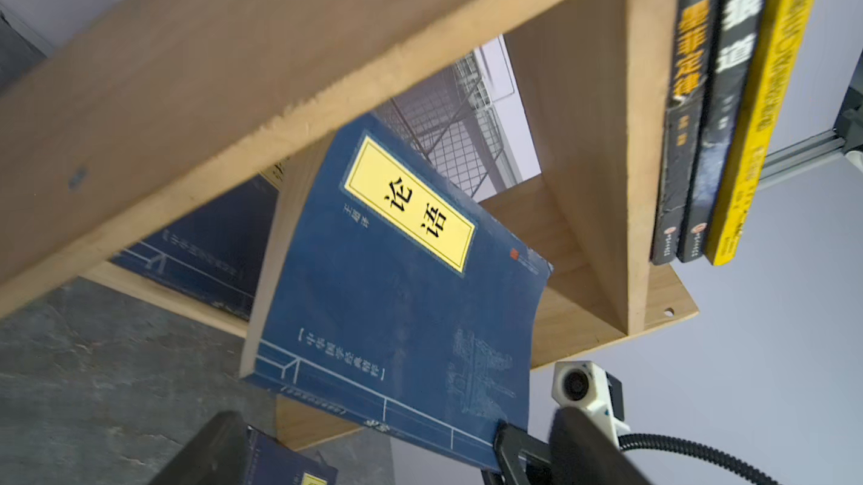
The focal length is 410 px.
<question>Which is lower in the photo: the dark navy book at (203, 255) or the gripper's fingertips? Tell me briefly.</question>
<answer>In the photo, the gripper's fingertips appear lower than the dark navy book at (203, 255).</answer>
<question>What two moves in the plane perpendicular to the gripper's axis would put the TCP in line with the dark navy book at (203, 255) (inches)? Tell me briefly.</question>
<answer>Shift 3.4 in to the left and 0.8 in down.</answer>
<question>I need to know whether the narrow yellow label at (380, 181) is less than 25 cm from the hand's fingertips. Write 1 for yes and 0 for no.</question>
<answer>1</answer>
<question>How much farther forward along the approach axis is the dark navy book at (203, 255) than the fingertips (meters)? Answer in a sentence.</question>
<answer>For the fingertips to be even with the dark navy book at (203, 255), the arm must advance 0.104 m.</answer>
